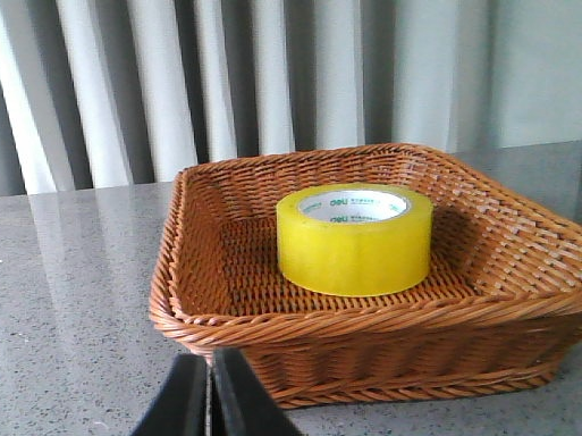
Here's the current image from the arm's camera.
In the real world, how wide is the yellow tape roll? Measure in centimeters. Answer in a sentence.
A grasp on the yellow tape roll requires a jaw opening of about 10.6 centimeters.
Depth comparison between the yellow tape roll and the basket: which is farther? Answer in a sentence.
Looking at the yellow tape roll and the basket, the one further back is the yellow tape roll.
Straight-line distance, the basket at <492, 320> to the yellow tape roll at <351, 239>? Measure in centimeters. Answer in a sentence.
The estimated distance from the yellow tape roll at <351, 239> to the basket at <492, 320> is 13.4 centimeters.
